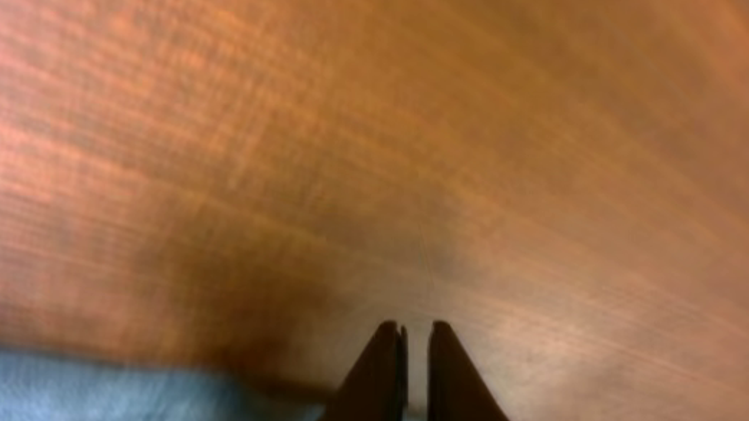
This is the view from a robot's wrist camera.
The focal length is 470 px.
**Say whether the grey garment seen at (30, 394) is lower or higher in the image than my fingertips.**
lower

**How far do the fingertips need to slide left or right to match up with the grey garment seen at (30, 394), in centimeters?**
left 6.4

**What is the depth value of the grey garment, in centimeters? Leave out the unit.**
7.7

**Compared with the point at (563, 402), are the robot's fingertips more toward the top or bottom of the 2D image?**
top

